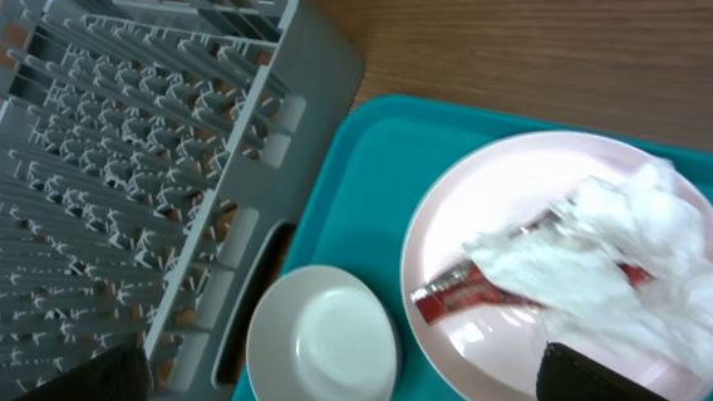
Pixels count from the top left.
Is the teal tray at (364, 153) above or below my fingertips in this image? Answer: In the image, the teal tray at (364, 153) is above the fingertips.
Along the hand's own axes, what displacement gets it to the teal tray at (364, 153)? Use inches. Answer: The TCP reaches the teal tray at (364, 153) after a tool-frame translation of 1 inch to the right, 1 inch down and 11 inches forward.
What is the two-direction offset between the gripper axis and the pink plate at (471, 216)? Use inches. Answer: Go 4 inches to the right and 2 inches down.
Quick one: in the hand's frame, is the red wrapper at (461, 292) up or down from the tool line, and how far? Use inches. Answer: Shift 3 inches down.
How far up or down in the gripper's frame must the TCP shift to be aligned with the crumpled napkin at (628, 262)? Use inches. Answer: Shift 2 inches down.
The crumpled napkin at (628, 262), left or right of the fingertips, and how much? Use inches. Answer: Should be 6 inches to the right.
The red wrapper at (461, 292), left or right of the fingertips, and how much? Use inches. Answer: Should be 3 inches to the right.
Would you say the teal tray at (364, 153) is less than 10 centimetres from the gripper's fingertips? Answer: No.
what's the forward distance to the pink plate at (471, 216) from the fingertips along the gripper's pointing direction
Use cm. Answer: About 19 centimetres.
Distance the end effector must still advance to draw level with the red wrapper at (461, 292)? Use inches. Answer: About 6 inches, forward only.
